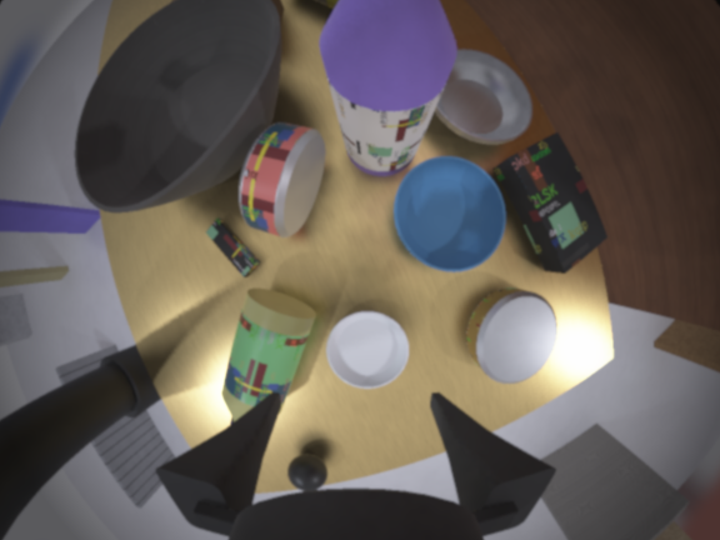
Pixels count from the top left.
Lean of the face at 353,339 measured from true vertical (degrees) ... 90
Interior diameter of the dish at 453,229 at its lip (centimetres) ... 9.0
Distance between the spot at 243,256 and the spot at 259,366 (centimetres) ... 10.0
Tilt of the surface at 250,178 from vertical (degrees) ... 75
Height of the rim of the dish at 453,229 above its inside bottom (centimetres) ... 2.4
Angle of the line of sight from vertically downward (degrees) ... 4
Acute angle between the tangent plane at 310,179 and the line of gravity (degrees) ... 0
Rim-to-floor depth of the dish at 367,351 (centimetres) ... 1.0
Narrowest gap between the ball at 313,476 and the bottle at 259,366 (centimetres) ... 4.6
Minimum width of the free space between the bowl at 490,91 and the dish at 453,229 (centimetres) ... 2.1
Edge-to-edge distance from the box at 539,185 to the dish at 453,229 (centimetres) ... 2.1
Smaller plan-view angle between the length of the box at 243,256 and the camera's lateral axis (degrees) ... 45
